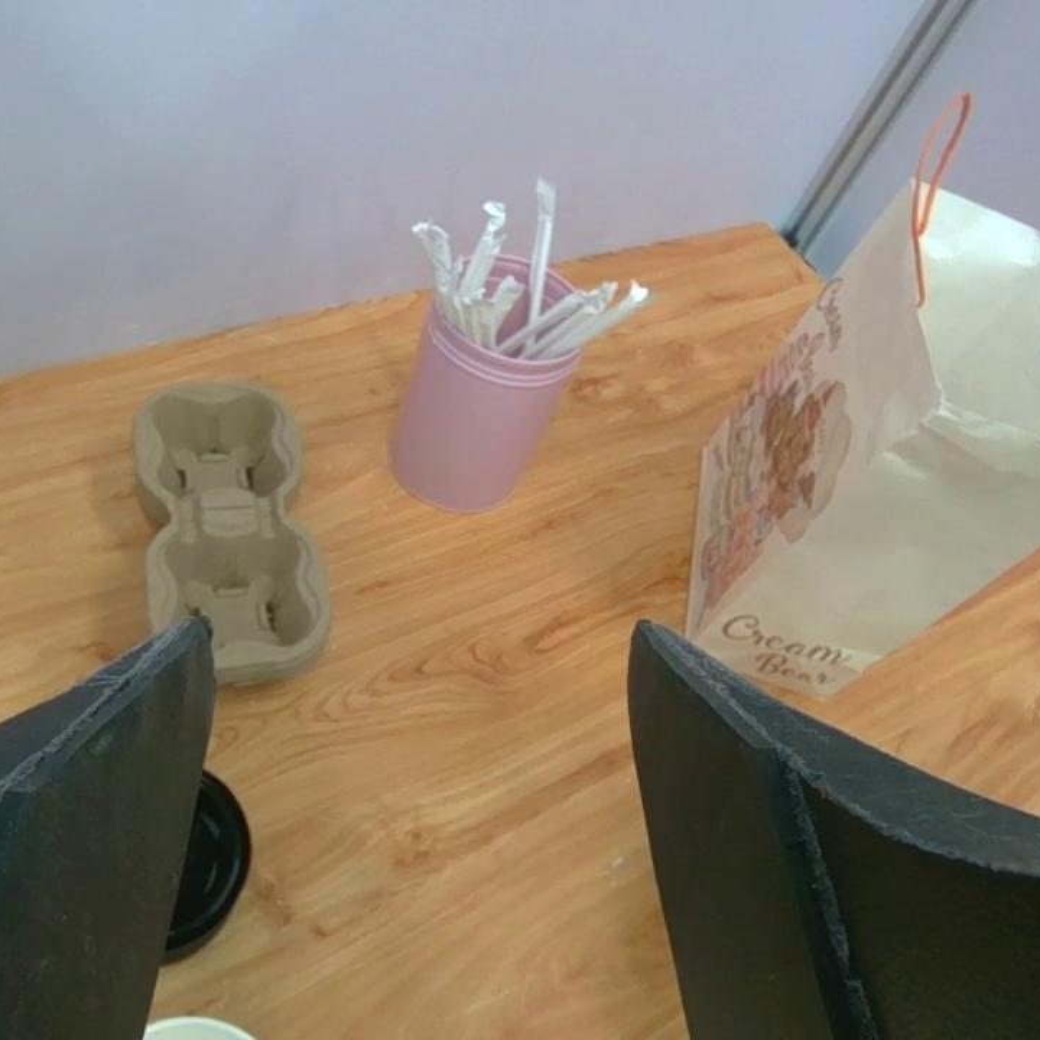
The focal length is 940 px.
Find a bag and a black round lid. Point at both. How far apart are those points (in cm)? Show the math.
Bag: at (920, 445), depth: about 48.2 cm
Black round lid: at (214, 876), depth: about 44.4 cm
Offset in the image plane: about 41.3 cm
Depth offset = 48.2 - 44.4 = 3.8 cm
Total distance = sqrt(offset in the image plane^2 + depth offset^2) = sqrt(41.3^2 + 3.8^2) = 41.5 cm
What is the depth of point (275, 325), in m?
0.773
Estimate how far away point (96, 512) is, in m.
0.633
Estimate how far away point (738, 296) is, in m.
0.940
